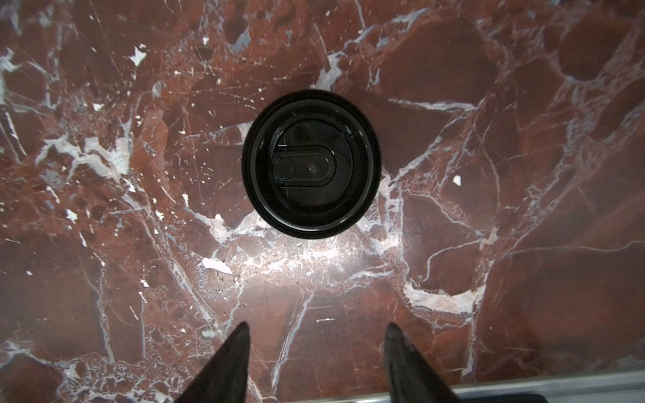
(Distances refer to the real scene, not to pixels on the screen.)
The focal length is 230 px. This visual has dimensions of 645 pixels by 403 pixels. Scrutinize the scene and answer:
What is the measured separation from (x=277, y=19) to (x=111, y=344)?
31.8cm

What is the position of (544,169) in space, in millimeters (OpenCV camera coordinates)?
(161, -21, 158)

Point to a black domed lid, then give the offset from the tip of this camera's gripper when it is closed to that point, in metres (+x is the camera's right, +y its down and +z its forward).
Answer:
[310,164], offset (-0.004, -0.076, 0.067)

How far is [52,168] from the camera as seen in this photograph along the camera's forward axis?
18.8 cm

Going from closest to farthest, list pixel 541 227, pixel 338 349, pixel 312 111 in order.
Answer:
pixel 312 111, pixel 541 227, pixel 338 349

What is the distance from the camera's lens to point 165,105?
16.8 cm

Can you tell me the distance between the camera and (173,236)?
0.194 metres

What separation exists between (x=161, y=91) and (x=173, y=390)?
0.273 meters

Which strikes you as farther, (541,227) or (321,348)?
(321,348)

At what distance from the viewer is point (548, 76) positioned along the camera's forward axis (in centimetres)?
14.4

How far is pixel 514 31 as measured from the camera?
14.0cm

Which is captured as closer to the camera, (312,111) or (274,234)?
(312,111)

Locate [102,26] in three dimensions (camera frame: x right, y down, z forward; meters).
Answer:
(-0.149, -0.115, 0.158)

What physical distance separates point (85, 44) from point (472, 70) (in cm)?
26.8

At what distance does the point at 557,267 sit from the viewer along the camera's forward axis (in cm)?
17.3

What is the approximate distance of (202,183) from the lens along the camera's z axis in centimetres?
18.1

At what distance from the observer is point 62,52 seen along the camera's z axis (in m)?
0.165

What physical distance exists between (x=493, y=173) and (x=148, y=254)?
0.284 metres
